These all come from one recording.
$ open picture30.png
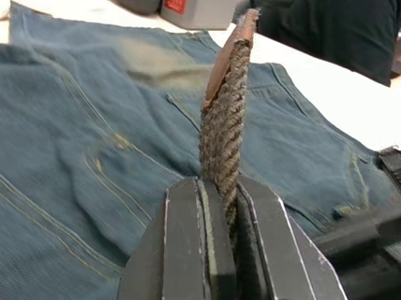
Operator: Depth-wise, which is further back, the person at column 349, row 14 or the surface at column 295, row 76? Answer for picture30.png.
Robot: the person at column 349, row 14
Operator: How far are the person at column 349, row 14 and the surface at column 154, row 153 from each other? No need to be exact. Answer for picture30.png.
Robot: 0.78 meters
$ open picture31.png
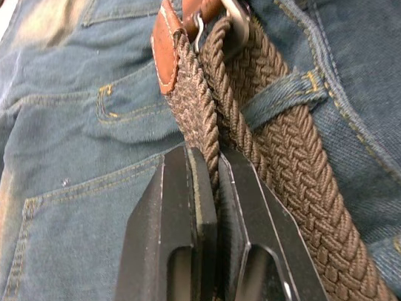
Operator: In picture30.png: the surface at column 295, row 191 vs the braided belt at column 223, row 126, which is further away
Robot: the surface at column 295, row 191
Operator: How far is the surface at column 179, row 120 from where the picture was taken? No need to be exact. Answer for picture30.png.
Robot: 0.32 meters
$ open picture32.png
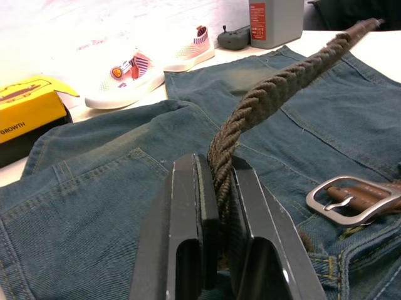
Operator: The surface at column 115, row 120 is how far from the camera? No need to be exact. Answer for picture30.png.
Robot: 0.28 meters
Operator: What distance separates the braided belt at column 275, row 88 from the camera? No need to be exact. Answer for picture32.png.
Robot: 0.08 meters
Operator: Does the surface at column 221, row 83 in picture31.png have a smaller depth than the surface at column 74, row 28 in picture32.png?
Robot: yes
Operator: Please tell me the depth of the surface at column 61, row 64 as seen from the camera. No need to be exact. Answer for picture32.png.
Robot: 0.47 meters
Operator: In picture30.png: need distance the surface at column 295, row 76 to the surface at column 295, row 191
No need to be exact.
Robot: 0.32 meters
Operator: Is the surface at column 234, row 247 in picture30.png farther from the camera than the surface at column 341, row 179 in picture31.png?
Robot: no
